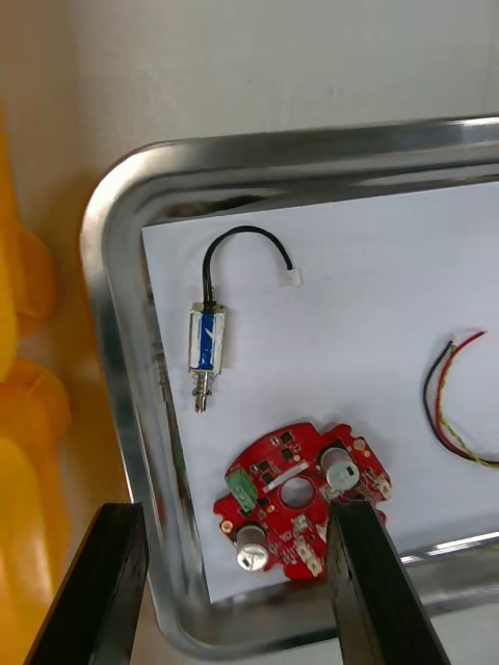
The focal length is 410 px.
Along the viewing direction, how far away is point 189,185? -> 16 cm
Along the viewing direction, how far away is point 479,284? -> 21 cm
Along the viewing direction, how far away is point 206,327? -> 18 cm
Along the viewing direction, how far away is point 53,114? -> 16 cm
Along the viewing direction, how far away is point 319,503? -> 22 cm
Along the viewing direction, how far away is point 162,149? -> 14 cm
